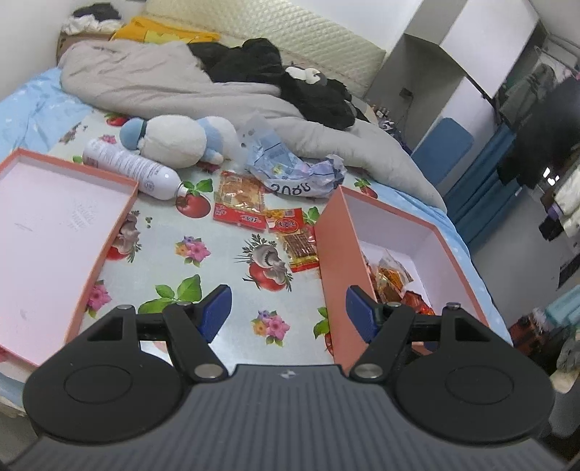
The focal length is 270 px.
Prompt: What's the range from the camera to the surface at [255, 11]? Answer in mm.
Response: 1425 millimeters

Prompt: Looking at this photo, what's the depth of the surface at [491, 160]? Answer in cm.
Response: 197.3 centimeters

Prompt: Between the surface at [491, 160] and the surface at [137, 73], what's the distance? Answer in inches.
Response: 107.2 inches

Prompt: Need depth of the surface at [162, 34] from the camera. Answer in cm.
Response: 118.5 centimeters

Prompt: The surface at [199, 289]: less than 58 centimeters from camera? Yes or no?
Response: yes

